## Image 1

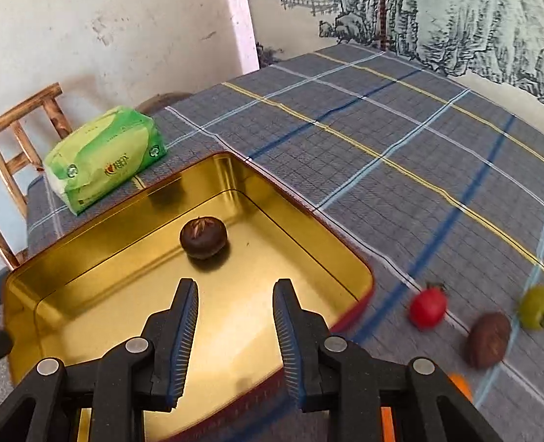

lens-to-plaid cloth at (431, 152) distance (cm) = 31.5
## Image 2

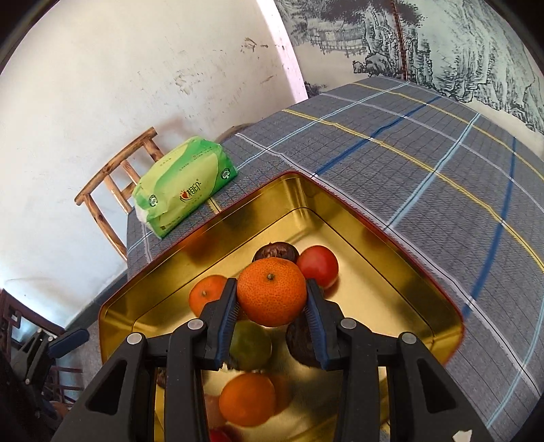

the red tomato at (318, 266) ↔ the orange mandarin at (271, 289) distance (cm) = 4.9
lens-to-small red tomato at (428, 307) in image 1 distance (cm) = 17.8
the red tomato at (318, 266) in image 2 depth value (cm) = 13.5
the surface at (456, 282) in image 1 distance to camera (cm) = 20.9
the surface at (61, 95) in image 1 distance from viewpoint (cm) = 68.8
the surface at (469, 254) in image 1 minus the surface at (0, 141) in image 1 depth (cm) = -36.1
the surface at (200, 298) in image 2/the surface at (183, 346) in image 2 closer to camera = surface at (183, 346) in image 2
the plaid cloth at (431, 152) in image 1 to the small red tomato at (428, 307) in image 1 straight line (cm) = 21.1
